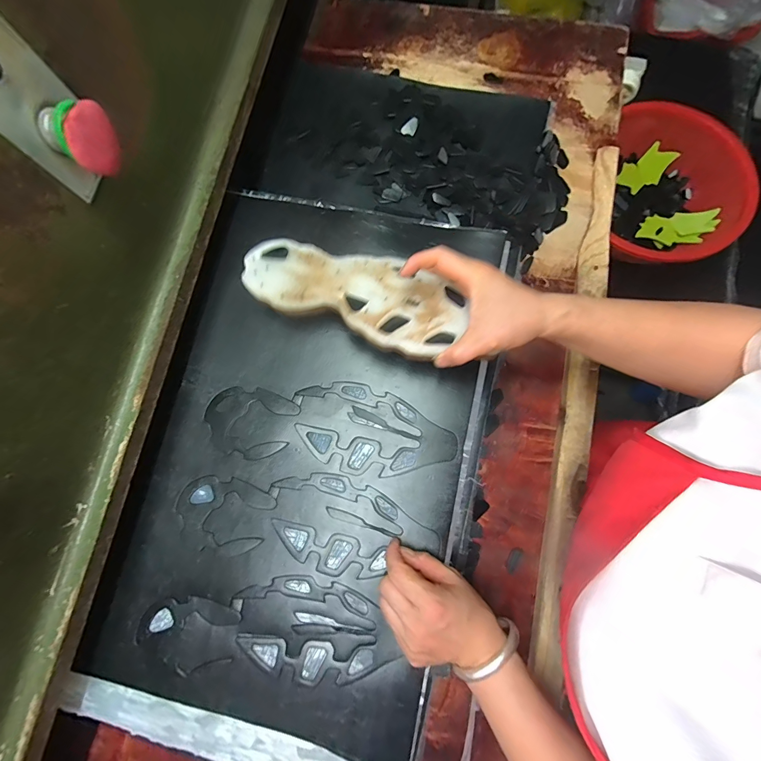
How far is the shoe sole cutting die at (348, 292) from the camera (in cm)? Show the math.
Edges: (247, 252), (464, 330)
Physical size ≈ 23.6 cm
Size in the image = √((464 − 247)² + (330 − 252)²) = 231 px
Focal length ≈ 360 px
Distance from the camera = focal length × physical size / size in the image = 360 × 23.6 / 231 = 36.8 cm
